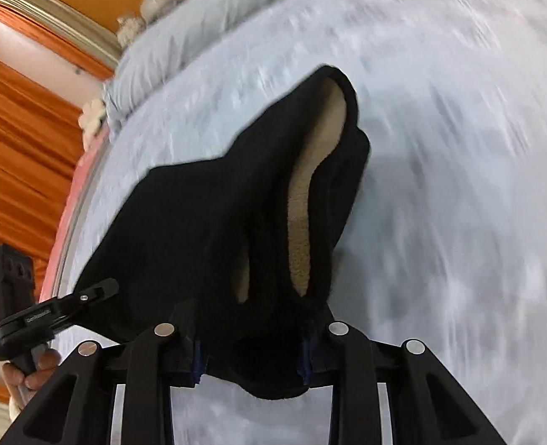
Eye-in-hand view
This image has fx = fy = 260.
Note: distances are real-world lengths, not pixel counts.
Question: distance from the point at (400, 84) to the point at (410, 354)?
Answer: Somewhere around 22.9 cm.

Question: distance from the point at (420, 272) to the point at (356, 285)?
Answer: Somewhere around 4.5 cm.

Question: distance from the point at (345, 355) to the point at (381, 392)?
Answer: Somewhere around 8.2 cm.

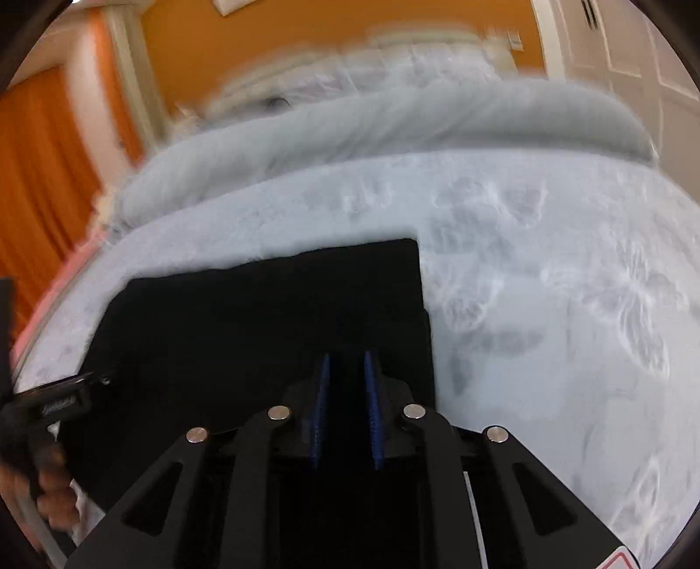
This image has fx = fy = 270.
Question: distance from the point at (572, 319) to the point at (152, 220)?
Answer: Somewhere around 102.0 cm.

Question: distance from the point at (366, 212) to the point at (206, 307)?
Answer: Somewhere around 19.8 cm.

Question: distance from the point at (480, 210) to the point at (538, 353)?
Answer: Somewhere around 17.8 cm.

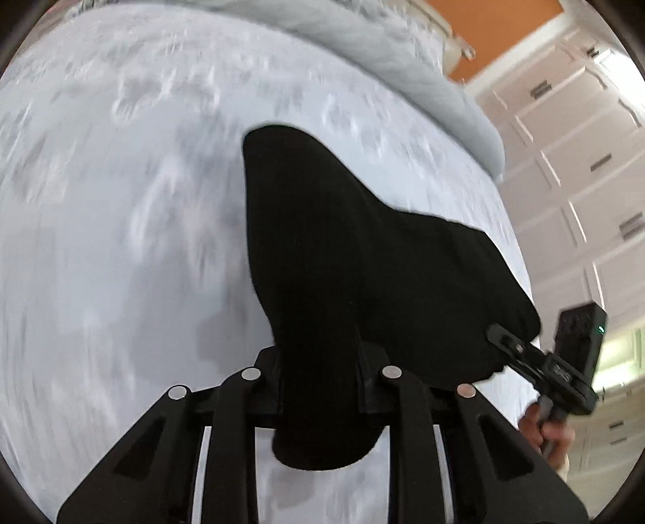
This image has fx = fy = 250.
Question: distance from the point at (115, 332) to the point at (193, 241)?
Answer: Somewhere around 9.3 cm.

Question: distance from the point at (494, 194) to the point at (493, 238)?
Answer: Somewhere around 36.5 cm.

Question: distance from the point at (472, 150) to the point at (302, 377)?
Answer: Somewhere around 100.8 cm.

